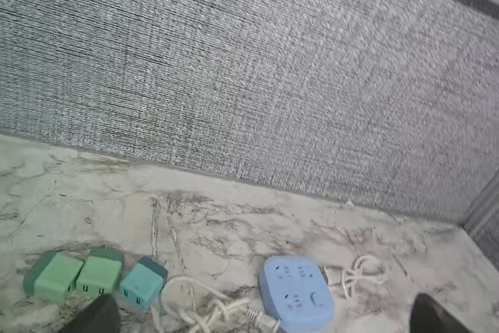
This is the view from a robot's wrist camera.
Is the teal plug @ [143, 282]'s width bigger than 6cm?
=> no
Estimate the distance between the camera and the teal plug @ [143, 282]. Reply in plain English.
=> The camera depth at the teal plug @ [143, 282] is 35.8cm.
